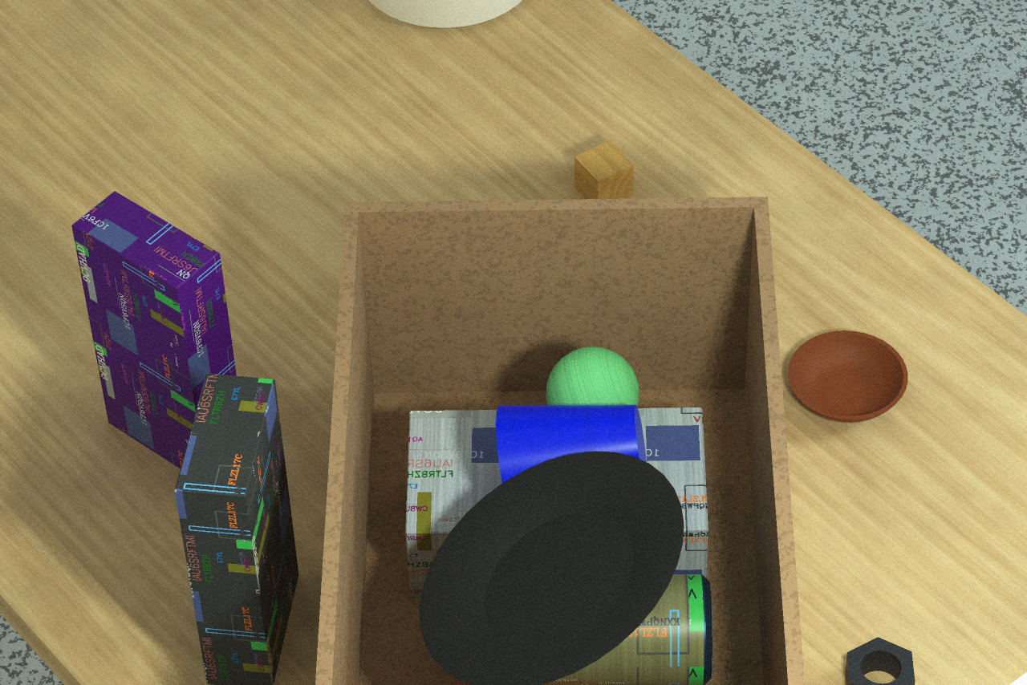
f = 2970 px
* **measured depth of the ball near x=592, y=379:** 5.9 feet
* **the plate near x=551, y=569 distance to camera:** 5.5 feet
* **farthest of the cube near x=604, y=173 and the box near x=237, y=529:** The cube
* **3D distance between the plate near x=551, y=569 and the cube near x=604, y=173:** 1.4 feet
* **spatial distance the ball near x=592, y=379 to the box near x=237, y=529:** 0.8 feet
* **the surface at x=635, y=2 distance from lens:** 10.4 feet
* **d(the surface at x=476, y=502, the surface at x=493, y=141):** 1.3 feet
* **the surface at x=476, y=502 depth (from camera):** 5.9 feet
